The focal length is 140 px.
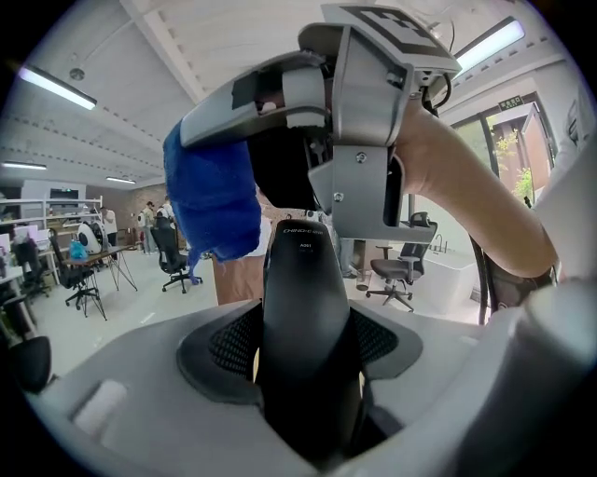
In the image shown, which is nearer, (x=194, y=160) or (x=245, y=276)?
(x=194, y=160)

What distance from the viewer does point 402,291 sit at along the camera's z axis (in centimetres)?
146.3

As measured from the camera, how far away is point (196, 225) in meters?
0.086

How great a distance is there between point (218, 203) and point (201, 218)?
0.017 meters

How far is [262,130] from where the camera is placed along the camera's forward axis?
70 millimetres

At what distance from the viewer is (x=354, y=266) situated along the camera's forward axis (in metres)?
2.414

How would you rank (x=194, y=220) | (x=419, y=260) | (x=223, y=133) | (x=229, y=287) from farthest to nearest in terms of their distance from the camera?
(x=419, y=260) → (x=229, y=287) → (x=194, y=220) → (x=223, y=133)

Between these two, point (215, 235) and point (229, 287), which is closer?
point (215, 235)

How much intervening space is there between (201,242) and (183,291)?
2297 millimetres

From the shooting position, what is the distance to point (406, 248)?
156.8 cm

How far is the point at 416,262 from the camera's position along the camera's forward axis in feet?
4.120

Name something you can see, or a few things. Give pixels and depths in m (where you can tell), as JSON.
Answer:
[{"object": "black phone handset", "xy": [303, 316]}, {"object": "cloth", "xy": [211, 200], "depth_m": 0.083}]

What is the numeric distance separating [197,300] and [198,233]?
2.058 metres

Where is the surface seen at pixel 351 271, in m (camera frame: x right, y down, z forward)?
(0.938, 0.699, 2.479)

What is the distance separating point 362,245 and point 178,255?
2.803 meters

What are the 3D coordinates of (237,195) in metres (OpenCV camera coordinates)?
(-0.043, -0.027, 0.090)

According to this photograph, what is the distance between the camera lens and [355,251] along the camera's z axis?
238.0 centimetres

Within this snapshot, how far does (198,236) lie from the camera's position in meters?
0.088
